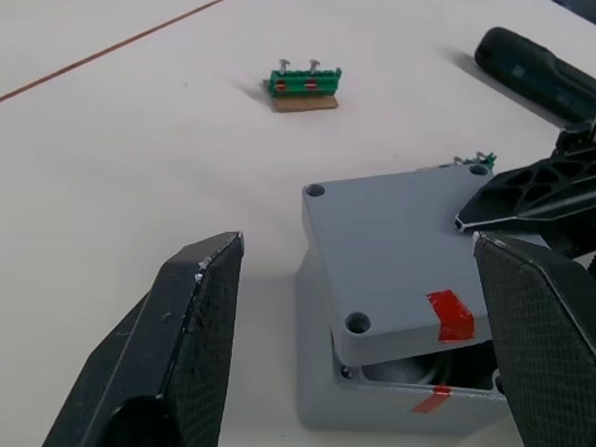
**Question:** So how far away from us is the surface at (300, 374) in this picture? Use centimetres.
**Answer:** 19.7

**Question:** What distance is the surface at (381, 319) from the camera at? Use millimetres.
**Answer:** 145

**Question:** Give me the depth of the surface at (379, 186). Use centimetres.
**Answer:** 18.5

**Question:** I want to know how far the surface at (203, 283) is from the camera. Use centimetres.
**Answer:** 7.2

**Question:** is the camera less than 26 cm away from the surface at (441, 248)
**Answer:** yep

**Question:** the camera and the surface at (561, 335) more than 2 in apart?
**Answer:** yep

